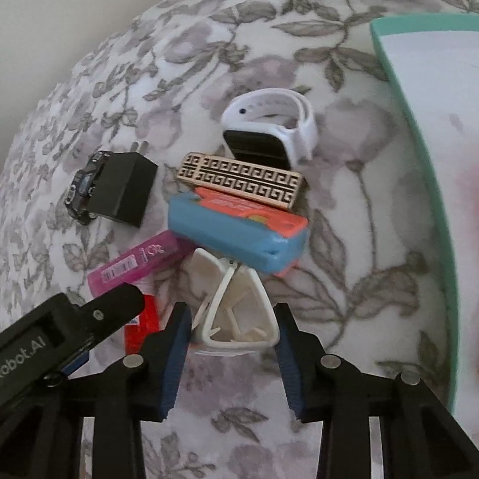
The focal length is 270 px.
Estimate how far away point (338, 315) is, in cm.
12.0
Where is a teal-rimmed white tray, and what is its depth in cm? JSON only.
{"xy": [432, 164], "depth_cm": 8.3}
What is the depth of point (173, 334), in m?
0.091
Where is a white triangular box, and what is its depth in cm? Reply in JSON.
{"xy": [236, 311], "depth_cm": 11.3}
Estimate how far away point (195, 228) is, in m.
0.120
